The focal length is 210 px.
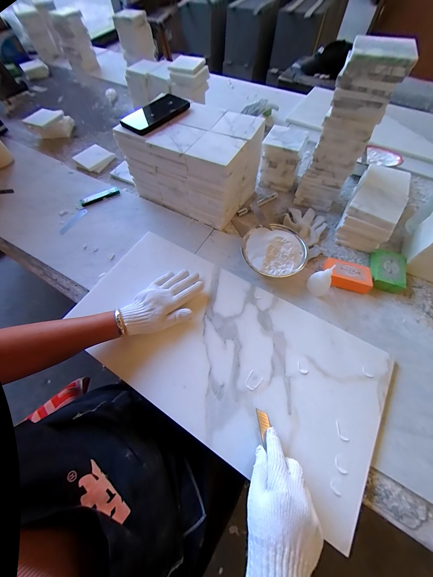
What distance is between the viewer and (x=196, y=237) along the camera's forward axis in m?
0.556

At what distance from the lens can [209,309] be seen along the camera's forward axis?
1.475 feet

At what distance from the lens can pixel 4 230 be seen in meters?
0.589

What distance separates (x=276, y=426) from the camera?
0.349 metres

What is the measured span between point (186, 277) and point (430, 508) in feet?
1.818

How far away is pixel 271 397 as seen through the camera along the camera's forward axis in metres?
0.371

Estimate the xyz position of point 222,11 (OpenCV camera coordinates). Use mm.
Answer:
(53, -2362, 1784)

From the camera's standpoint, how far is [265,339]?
16.46 inches

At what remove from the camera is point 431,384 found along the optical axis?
38.4cm

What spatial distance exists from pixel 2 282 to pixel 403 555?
2.807 metres

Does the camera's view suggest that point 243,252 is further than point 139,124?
No

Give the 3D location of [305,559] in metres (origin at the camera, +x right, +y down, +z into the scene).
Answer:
(0.097, 0.298, 0.229)

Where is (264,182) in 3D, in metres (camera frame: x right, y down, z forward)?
(0.148, -0.330, 0.649)

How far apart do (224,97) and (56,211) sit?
0.751m

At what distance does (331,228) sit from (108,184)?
2.263 ft

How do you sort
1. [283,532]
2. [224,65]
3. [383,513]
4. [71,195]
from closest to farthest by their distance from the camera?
[283,532] → [383,513] → [71,195] → [224,65]

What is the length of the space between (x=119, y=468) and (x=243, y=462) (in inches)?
7.33

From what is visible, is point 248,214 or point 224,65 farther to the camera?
point 224,65

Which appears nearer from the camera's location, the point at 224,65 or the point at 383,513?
the point at 383,513

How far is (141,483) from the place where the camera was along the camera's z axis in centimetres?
31.2

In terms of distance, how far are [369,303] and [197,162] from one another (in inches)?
18.88

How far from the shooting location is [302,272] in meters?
0.504

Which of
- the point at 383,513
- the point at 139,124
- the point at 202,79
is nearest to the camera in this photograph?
the point at 383,513
